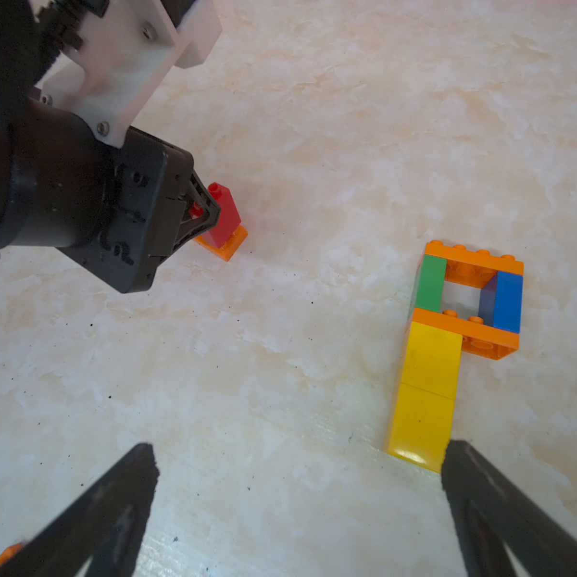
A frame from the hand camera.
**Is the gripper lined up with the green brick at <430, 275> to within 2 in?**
no

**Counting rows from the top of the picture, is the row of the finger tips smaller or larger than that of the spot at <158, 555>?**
The row number is smaller for the finger tips.

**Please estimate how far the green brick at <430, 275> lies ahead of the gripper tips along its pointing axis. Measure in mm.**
Around 143 mm to go.

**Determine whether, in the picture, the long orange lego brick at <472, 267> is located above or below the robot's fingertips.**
The long orange lego brick at <472, 267> appears above the robot's fingertips in the picture.

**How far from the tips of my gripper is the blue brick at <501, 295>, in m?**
0.184 m.

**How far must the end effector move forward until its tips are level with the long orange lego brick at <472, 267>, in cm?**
14.7 cm or so.

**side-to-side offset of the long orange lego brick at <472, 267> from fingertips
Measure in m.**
Roughly 0.123 m to the right for the long orange lego brick at <472, 267>.

